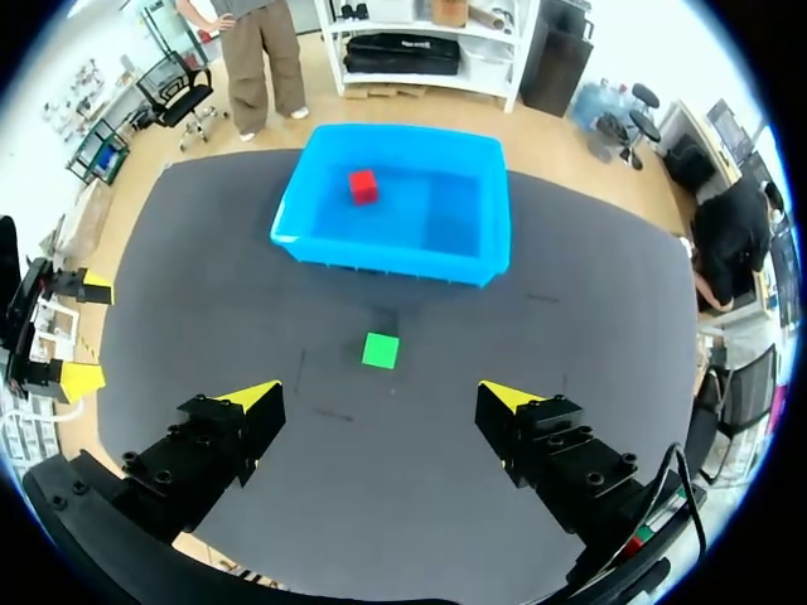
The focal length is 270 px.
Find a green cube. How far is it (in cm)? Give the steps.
Position in the image: (380, 347)
Opposite edges: (364, 347), (396, 354)
Size in pixels = sqrt((396 - 364)^2 + (354 - 347)^2) = 33 px
Physical size: about 3.1 cm
Depth = focal length * physical size / size in pixels = 270 * 3.1 / 33 = 25.4 cm
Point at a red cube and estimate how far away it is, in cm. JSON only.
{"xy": [362, 182], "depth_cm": 29.3}
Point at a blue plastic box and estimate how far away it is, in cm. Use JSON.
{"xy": [438, 221], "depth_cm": 30.7}
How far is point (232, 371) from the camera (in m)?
0.27
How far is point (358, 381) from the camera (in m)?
0.27
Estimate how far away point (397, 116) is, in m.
1.30
